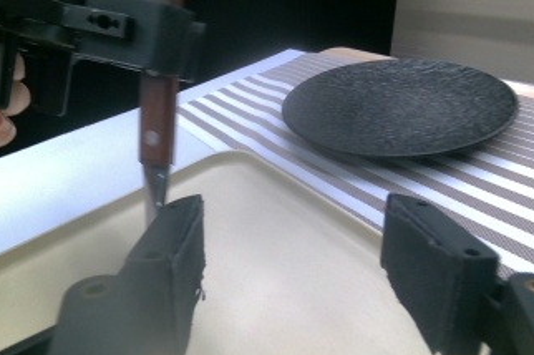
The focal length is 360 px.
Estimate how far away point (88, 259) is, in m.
0.26
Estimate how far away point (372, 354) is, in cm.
17.4
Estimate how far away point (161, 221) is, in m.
0.09
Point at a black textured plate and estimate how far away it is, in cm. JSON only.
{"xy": [402, 108], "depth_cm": 35.4}
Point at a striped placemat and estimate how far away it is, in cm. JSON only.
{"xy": [524, 189], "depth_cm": 24.9}
